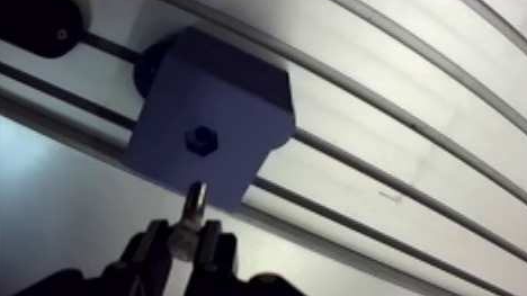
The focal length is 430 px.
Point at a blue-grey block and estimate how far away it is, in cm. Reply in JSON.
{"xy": [219, 91], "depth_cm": 22.0}
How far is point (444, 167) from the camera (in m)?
0.320
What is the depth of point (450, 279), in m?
0.392
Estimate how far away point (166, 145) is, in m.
0.238
